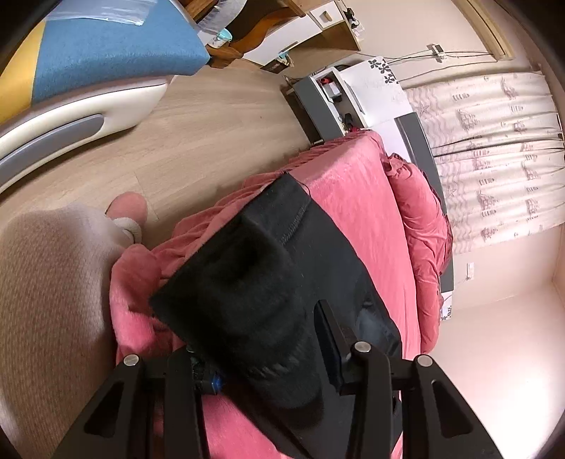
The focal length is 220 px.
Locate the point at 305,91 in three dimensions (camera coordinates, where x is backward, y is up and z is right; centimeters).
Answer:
(-121.1, 105.6, 19.1)

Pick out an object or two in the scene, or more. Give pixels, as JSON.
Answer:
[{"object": "pants", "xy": [247, 282]}]

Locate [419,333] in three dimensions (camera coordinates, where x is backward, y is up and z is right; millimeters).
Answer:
(-1234, -624, 1018)

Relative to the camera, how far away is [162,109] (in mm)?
563

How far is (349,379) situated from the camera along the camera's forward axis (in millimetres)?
62

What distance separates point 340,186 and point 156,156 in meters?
0.533

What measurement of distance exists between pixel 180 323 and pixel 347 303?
164 millimetres

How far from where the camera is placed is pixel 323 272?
174 mm

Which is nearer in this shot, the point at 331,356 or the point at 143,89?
the point at 331,356

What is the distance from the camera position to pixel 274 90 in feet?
4.083

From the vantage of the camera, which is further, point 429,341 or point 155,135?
point 429,341

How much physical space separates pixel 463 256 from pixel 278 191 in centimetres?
237.8

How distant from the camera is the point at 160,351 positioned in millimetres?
86

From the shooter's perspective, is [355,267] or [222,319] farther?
[355,267]

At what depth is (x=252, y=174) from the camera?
88.5 centimetres

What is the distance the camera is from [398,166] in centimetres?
96.7

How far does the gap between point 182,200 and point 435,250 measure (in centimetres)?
142.6

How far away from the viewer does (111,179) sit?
16.49 inches
